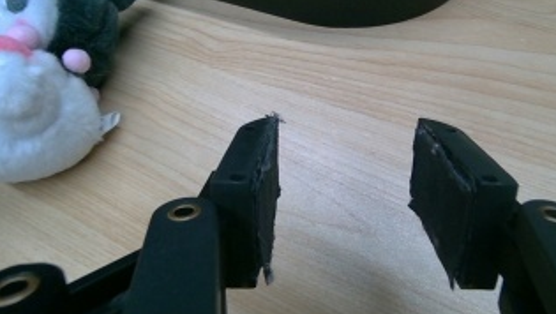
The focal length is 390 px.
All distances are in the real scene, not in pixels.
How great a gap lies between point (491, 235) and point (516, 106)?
11.3cm

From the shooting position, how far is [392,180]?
0.147 m

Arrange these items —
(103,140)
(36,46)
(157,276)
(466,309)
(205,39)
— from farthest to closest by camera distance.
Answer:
(205,39) → (103,140) → (36,46) → (466,309) → (157,276)

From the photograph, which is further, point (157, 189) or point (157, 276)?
point (157, 189)

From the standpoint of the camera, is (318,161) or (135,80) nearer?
(318,161)

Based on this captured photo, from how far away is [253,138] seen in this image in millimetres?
91

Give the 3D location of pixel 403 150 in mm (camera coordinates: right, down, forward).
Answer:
(51, -3, 153)

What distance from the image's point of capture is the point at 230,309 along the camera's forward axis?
0.427ft

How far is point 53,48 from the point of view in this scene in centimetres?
16.0

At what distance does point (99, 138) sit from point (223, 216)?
0.112m

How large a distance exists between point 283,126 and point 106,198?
0.252 ft

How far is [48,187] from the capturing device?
6.61 inches

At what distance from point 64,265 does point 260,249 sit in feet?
0.333

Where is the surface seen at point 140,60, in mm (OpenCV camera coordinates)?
(-71, -50, 204)

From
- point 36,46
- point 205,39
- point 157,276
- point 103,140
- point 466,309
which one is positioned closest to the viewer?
point 157,276

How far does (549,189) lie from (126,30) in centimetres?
22.2

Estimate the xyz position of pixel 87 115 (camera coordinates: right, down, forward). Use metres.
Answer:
(-0.073, -0.016, 0.155)

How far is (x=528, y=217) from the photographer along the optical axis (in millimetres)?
63

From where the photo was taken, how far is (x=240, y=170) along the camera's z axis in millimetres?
78

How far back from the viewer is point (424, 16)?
195mm

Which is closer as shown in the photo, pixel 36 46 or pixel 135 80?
pixel 36 46

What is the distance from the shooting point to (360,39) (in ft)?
0.629

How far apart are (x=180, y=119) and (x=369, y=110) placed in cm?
8.5
